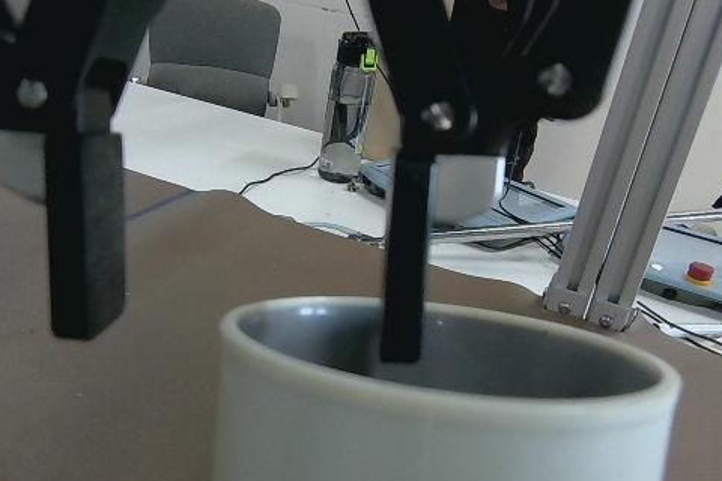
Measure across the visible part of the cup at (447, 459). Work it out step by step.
Real size ~ 8.1 cm
Opposite edges: (214, 459), (664, 459)
Size in pixels = 664 - 214 = 450 px
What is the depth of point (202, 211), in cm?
67.7
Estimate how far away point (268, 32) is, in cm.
231.7
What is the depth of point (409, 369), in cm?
16.9
